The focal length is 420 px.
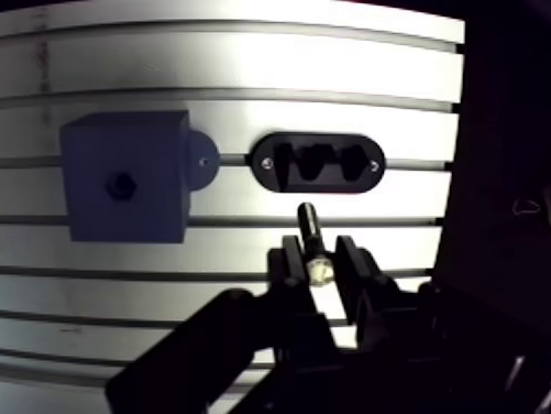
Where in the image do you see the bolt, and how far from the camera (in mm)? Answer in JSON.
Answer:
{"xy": [308, 226], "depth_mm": 193}

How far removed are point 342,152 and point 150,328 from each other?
0.225 metres

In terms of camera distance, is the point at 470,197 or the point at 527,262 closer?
the point at 470,197

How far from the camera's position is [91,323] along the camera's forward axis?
351mm

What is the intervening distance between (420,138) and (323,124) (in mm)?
83

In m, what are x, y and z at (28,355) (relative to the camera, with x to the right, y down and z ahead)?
(-0.250, 0.152, 0.357)

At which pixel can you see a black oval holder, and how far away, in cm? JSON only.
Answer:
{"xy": [318, 163], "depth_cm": 28.3}

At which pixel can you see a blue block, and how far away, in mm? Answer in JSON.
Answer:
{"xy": [125, 176], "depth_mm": 246}

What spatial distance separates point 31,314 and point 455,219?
1.458 m

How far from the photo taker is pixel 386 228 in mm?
350

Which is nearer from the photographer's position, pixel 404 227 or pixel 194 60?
pixel 194 60

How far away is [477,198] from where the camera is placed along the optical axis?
1466 mm

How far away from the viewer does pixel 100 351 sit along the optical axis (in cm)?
35.9

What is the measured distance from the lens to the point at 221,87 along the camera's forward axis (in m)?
0.296

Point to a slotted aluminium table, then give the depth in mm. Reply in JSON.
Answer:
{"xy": [220, 56], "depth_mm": 286}

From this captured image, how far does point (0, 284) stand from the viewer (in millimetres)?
324

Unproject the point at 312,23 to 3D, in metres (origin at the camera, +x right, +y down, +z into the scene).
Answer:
(0.029, -0.133, 0.286)

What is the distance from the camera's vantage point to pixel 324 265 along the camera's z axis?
0.172 meters

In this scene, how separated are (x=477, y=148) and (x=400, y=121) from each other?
49.85 inches

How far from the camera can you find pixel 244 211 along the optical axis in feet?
1.078

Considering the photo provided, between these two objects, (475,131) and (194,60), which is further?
(475,131)
